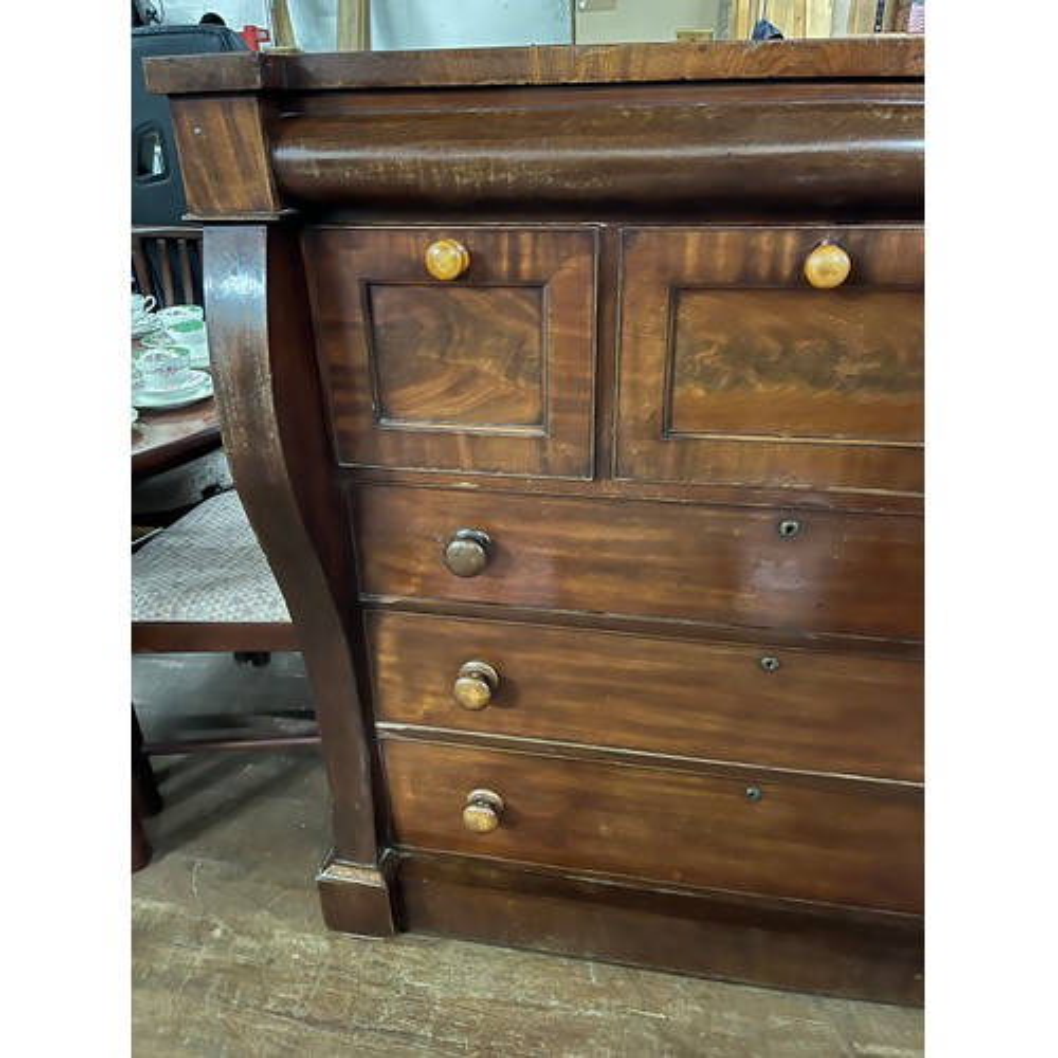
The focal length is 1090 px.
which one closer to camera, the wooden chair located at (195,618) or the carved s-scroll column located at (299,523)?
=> the carved s-scroll column
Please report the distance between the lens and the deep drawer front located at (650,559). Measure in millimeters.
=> 1352 mm
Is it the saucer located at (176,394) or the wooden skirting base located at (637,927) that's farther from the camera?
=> the saucer
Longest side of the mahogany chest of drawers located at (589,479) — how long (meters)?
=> 1.151 m
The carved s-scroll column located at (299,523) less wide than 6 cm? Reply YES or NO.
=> NO
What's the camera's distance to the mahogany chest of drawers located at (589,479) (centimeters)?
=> 131.4 cm
